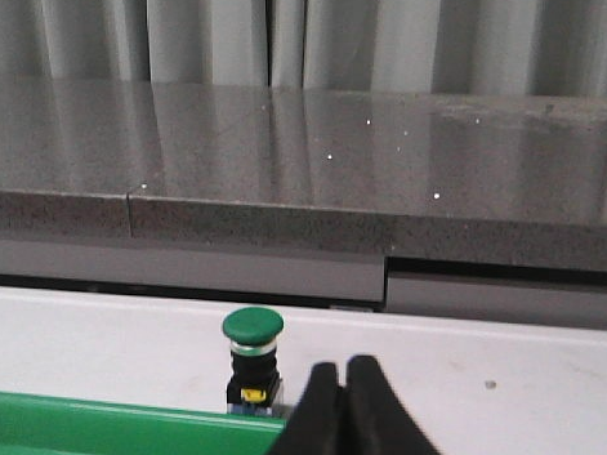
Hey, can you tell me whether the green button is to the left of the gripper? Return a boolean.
True
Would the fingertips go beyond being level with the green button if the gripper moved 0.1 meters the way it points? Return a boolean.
False
